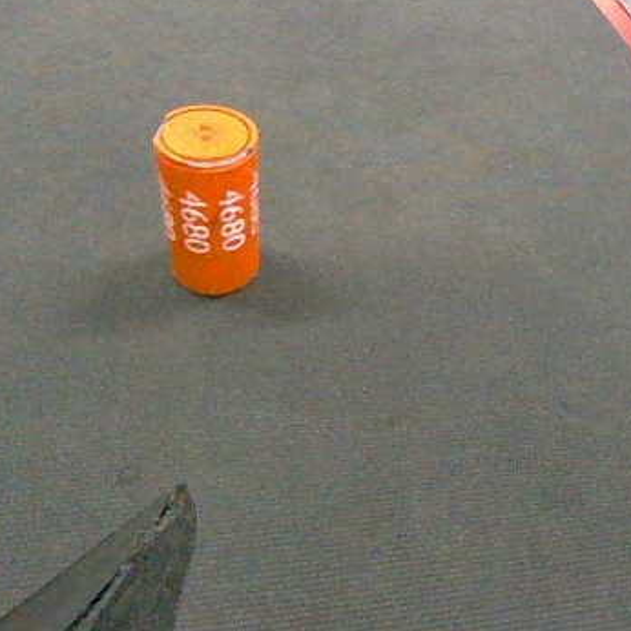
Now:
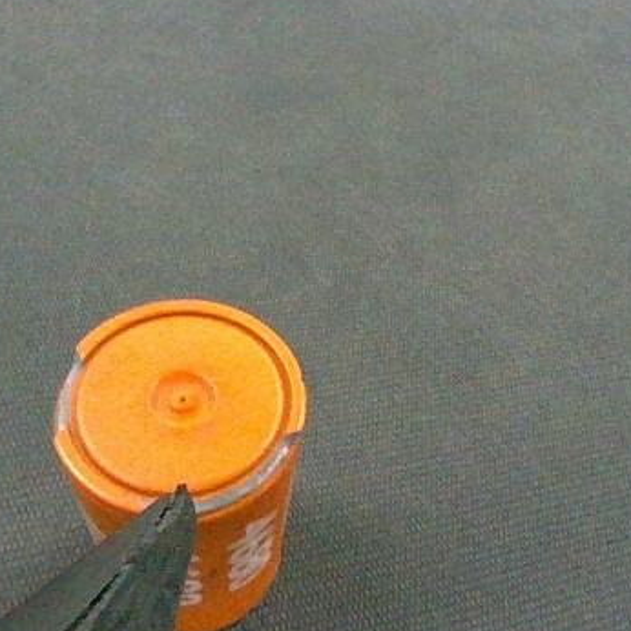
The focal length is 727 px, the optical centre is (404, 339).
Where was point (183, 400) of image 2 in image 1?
[206, 134]
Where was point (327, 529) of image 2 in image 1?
[284, 263]
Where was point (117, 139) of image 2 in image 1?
[202, 92]
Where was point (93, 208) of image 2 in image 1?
hidden
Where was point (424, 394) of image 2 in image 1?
[354, 218]
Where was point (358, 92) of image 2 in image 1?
[354, 76]
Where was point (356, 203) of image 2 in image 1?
[338, 130]
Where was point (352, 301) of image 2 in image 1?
[323, 174]
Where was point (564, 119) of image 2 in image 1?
[493, 97]
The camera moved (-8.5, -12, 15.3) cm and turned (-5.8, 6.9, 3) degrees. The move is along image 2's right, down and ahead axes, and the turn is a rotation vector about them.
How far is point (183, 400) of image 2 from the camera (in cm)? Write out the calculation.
Match in image 1: (206, 134)
Lens distortion: small
Without the rotation = (206, 134) rotated by (5.8, -6.9, -3) degrees = (86, 55)
Parallax in y = 55 − 400 = -345 px
Pixels from centre = 55 − 339 = -284 px
Depth = (focal length × move down − pixels from centre × move ahead) ÷ parallax = (727 × (-12) − (-284) × 15.3) ÷ (-345) = (-8724 − (-4345.2)) ÷ (-345) = -4378.8 ÷ (-345) = 12.7 cm
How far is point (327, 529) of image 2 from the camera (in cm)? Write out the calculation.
Match in image 1: (284, 263)
Lens distortion: small
Without the rotation = (284, 263) rotated by (5.8, -6.9, -3) degrees = (183, 193)
Parallax in y = 193 − 529 = -336 px
Pixels from centre = 193 − 339 = -146 px
Depth = (focal length × move down − pixels from centre × move ahead) ÷ parallax = (727 × (-12) − (-146) × 15.3) ÷ (-336) = (-8724 − (-2233.8)) ÷ (-336) = -6490.2 ÷ (-336) = 19.3 cm
